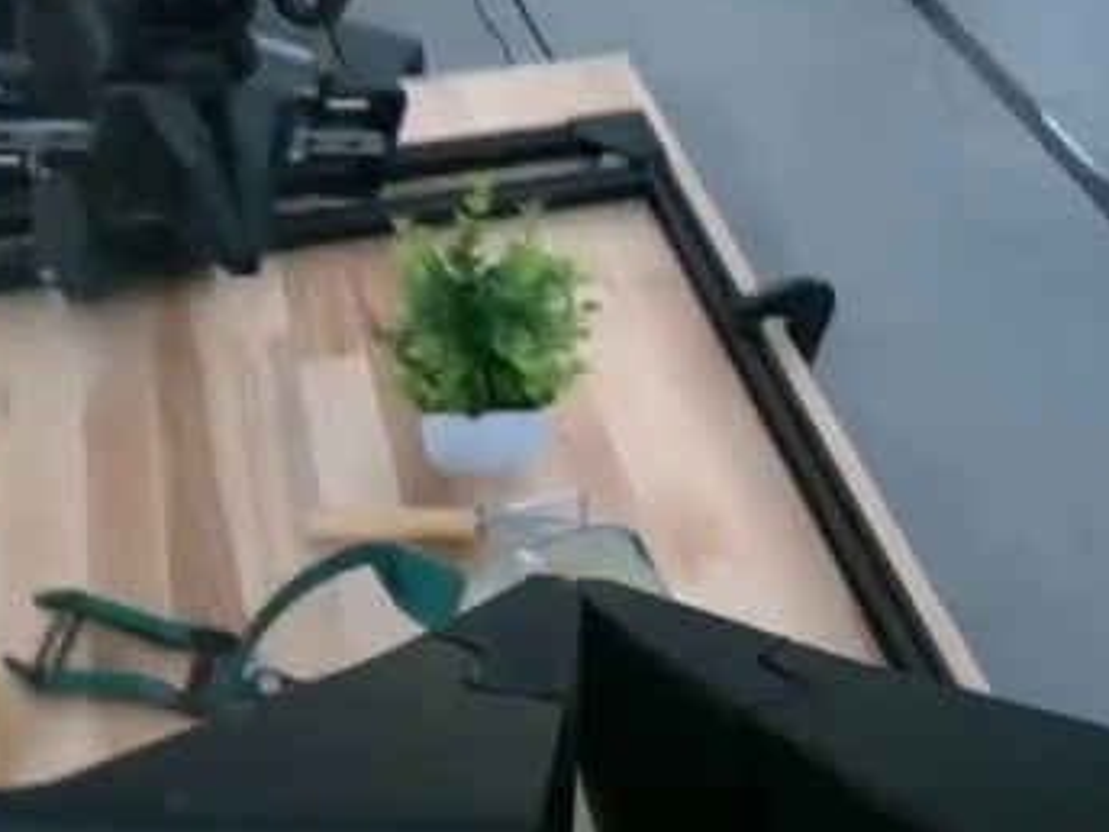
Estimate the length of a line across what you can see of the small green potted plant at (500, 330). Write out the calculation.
True span ≈ 9.3 cm
Opposite edges: (399, 320), (585, 339)
Span in the image = √((585 - 399)² + (339 - 320)²) = 187 px
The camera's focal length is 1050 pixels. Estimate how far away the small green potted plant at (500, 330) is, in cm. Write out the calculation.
Depth = focal length × true span / span in the image = 1050 × 9.3 / 187 = 52.2 cm
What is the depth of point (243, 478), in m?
0.607
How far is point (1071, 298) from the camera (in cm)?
199.7
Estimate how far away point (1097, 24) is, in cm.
259.9
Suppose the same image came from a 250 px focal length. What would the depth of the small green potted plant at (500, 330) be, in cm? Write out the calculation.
Depth = focal length × true span / span in the image = 250 × 9.3 / 187 = 12.4 cm
